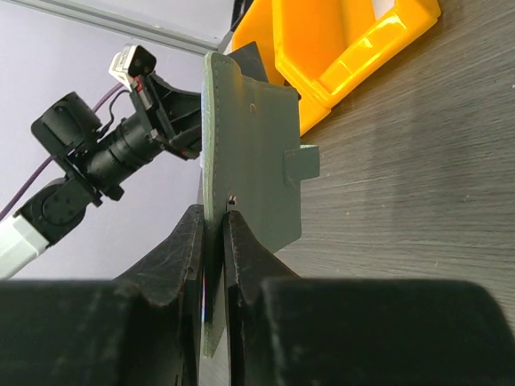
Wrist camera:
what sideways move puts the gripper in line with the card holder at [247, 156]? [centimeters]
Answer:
1.3 cm to the right
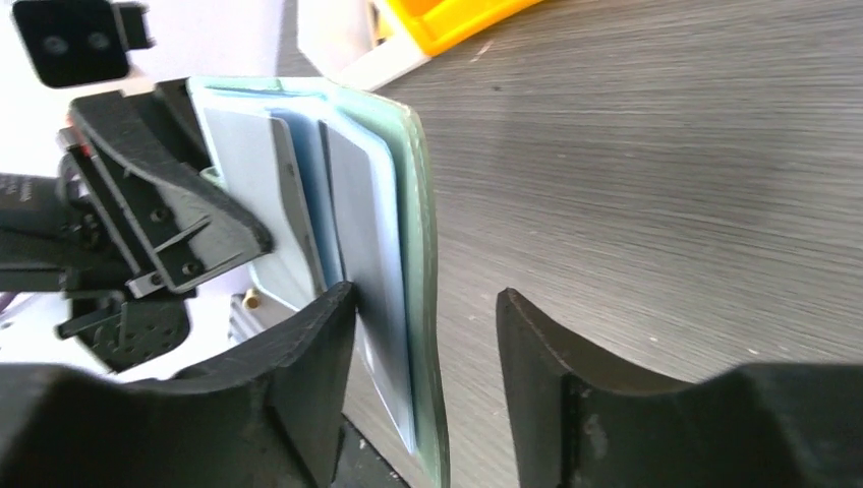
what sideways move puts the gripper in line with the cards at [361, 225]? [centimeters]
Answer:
1.7 cm to the left
